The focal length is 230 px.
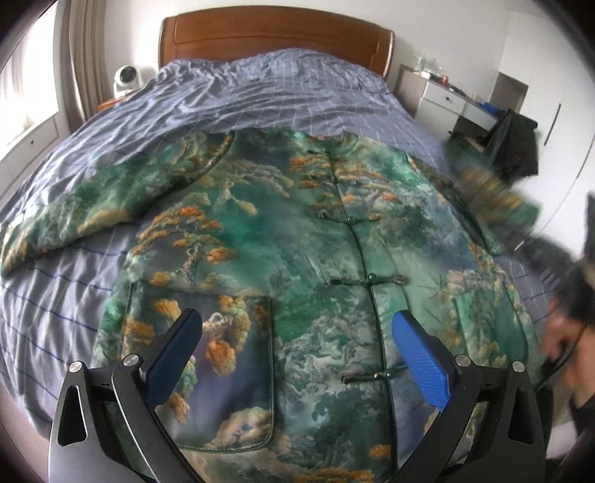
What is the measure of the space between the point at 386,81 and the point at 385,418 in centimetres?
236.2

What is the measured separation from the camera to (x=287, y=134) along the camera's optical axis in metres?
0.43

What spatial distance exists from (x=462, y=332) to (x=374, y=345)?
11.0 cm

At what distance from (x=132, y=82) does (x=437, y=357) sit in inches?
91.99

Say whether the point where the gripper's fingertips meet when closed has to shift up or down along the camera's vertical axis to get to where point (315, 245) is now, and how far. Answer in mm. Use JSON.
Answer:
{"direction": "up", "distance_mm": 36}

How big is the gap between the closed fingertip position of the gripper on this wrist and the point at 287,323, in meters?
0.06

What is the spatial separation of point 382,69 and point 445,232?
189.9 centimetres

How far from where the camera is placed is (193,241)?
216 millimetres

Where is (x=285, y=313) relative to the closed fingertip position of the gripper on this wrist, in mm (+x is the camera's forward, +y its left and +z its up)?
(57, 10, -21)

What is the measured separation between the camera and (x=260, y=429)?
12.4cm

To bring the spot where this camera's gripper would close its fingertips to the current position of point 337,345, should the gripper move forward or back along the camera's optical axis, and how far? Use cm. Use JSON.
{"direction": "forward", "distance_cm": 4.4}

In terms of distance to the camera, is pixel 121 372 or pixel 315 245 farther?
pixel 315 245

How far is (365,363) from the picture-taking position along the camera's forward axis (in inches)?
6.55

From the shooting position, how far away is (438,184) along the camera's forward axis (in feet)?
1.30

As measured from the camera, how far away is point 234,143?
0.37 meters

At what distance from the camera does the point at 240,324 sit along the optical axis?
174 millimetres

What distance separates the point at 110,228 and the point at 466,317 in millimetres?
458

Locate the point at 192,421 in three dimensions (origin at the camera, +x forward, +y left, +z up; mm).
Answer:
(117, 75, -124)

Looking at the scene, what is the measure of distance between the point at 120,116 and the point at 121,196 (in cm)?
64.2

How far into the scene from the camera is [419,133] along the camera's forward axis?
75.8 cm

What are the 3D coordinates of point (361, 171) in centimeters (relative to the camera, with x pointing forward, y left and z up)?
(38.9, -11.4, 13.6)

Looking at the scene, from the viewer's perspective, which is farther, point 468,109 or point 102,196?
point 468,109

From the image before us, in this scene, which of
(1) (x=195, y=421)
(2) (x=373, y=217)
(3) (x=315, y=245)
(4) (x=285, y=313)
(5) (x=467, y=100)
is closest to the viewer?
(1) (x=195, y=421)

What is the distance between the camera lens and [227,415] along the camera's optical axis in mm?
126

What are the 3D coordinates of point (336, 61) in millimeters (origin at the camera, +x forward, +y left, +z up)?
(1199, -265, 1278)

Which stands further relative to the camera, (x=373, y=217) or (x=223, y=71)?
(x=223, y=71)

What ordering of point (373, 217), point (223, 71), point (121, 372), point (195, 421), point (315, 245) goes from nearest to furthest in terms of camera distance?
point (121, 372), point (195, 421), point (315, 245), point (373, 217), point (223, 71)
